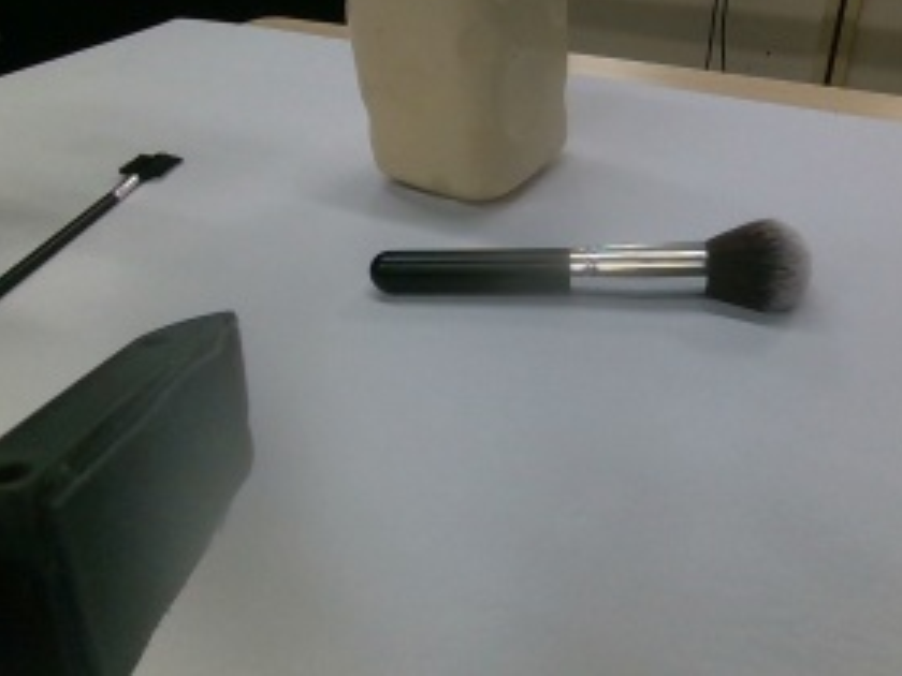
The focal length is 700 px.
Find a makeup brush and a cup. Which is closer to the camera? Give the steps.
Makeup brush: at (745, 265), depth: about 24.9 cm
Cup: at (459, 17), depth: about 27.4 cm
Comparison: 24.9 < 27.4
Closer: makeup brush
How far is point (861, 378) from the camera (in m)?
0.23
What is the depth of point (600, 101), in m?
0.43
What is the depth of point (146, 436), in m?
0.07
